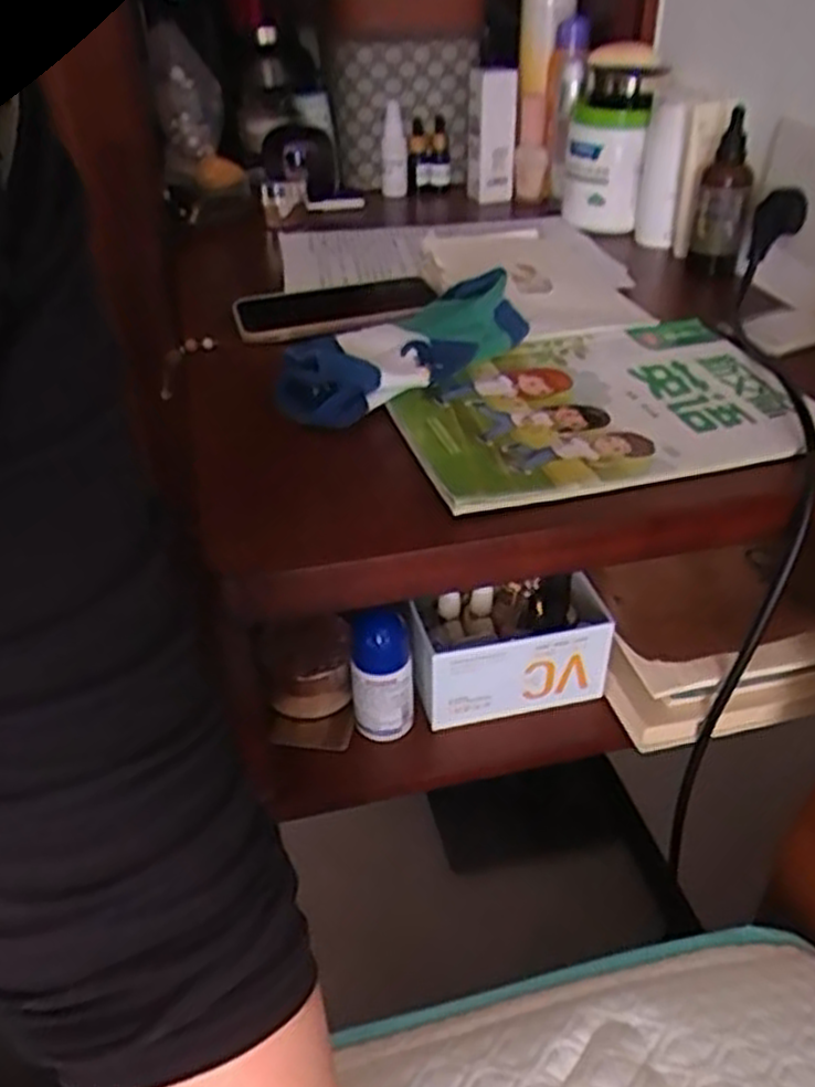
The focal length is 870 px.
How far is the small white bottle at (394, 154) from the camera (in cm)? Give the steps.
Endpoints: (394, 99), (394, 198)
Physical size ≈ 11.1 cm
Size in pixels = 198 - 99 = 99 px
Depth = focal length · physical size / size in pixels = 870 · 11.1 / 99 = 97.5 cm
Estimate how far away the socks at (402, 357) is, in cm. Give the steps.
Endpoints: (277, 404), (521, 314)
Physical size ≈ 17.9 cm
Size in pixels = √((521 - 277)² + (404 - 314)²) = 260 px
Depth = focal length · physical size / size in pixels = 870 · 17.9 / 260 = 59.9 cm
